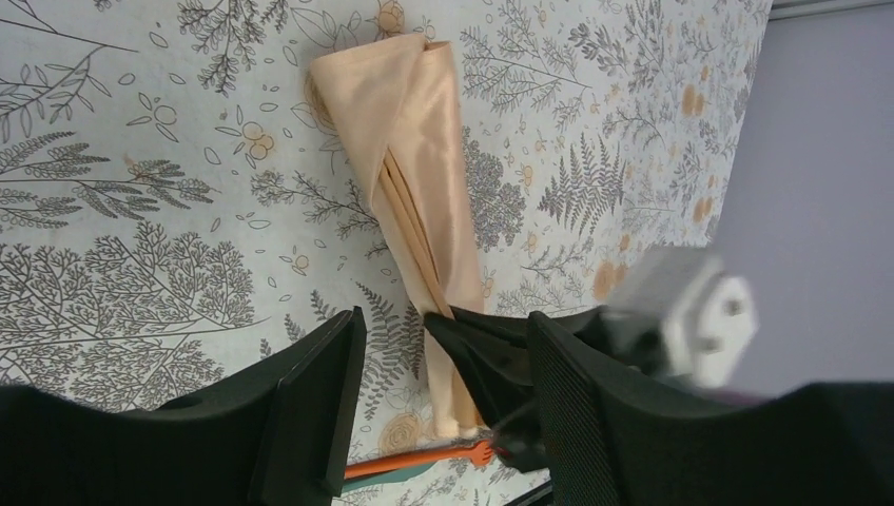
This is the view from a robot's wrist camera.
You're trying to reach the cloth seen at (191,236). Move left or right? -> Confirmed: left.
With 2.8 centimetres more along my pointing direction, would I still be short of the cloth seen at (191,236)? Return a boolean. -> True
